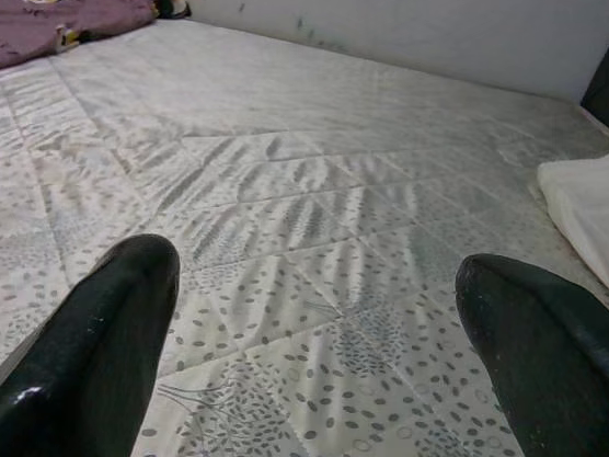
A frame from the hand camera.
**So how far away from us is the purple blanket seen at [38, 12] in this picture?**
99.4 centimetres

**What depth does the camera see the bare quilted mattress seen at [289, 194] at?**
54.7 centimetres

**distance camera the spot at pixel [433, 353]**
36.3 centimetres

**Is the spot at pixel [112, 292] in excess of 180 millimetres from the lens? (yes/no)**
no

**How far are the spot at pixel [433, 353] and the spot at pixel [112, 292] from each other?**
33.5 centimetres

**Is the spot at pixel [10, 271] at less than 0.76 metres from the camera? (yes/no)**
yes

